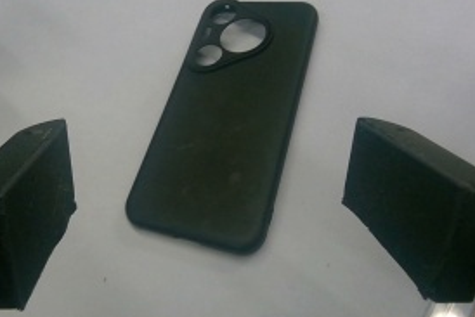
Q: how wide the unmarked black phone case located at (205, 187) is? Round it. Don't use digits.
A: seven centimetres
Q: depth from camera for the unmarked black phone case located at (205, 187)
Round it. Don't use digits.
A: twenty centimetres
